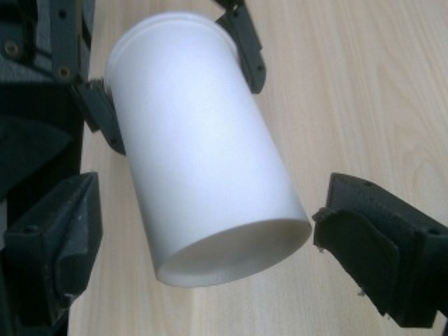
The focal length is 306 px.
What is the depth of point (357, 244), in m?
0.08
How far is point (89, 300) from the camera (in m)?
0.18
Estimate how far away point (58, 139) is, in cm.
30.9
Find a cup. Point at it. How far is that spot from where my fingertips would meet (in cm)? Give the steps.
Where the fingertips would meet: pixel (208, 185), depth ≈ 11.2 cm
Cup: pixel (203, 161), depth ≈ 9.7 cm
Forward = object depth − fingertip depth = 9.7 − 11.2 = -1.5 cm
Right of the fingertips ≈ -0.3 cm
Down from the fingertips ≈ -0.8 cm
Straight-line distance = √(forward² + right² + down²) = √((-1.5)² + (-0.3)² + (-0.8)²) = 1.7 cm
